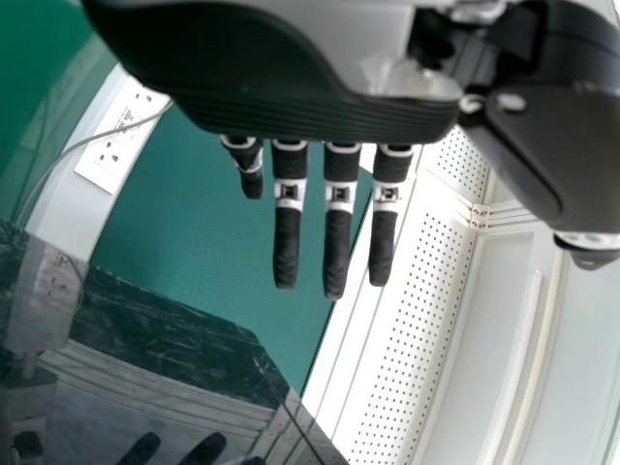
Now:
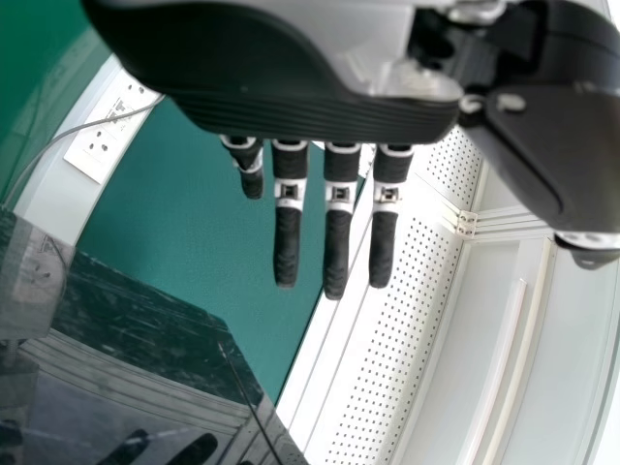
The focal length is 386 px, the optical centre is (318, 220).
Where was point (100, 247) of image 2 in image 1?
[116, 258]
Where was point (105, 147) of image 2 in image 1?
[115, 158]
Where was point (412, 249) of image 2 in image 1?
[426, 245]
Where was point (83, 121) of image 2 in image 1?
[92, 133]
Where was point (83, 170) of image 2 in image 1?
[95, 182]
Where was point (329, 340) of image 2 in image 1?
[349, 340]
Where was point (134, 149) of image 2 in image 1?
[144, 158]
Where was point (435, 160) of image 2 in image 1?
[445, 154]
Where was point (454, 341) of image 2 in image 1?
[472, 335]
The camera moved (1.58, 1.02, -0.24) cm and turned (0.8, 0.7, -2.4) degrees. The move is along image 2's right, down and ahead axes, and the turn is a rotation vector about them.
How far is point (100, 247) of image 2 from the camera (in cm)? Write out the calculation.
Same point in image 1: (116, 258)
Lens distortion: too large to triangulate
Depth by eye ≈ 50.3 cm
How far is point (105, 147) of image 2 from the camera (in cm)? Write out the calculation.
Same point in image 1: (115, 158)
Lens distortion: too large to triangulate
Depth by eye ≈ 47.4 cm
